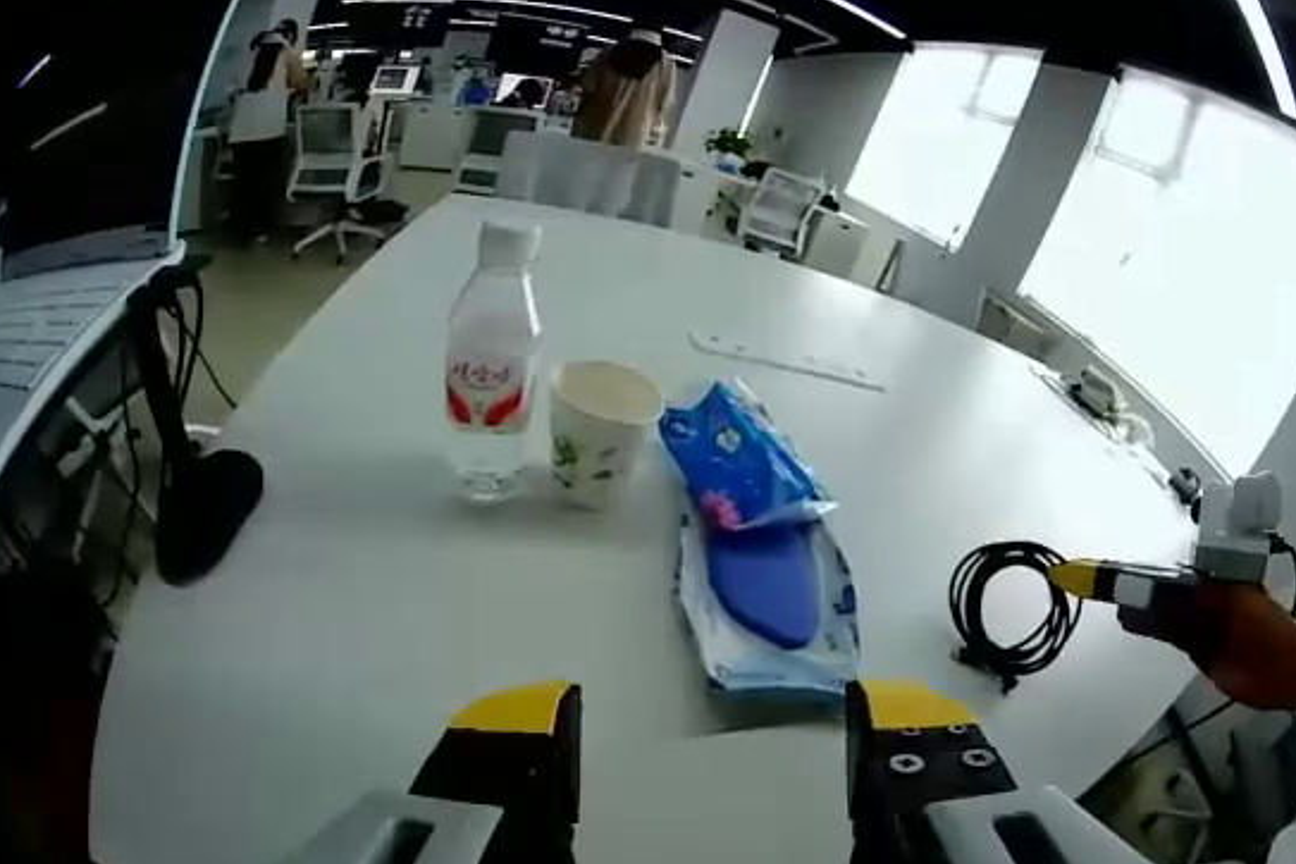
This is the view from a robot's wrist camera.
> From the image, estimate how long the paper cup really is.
3.9 inches.
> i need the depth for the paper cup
11.2 inches.
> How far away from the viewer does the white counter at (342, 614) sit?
8.1 inches.
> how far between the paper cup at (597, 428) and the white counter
7.2 inches.
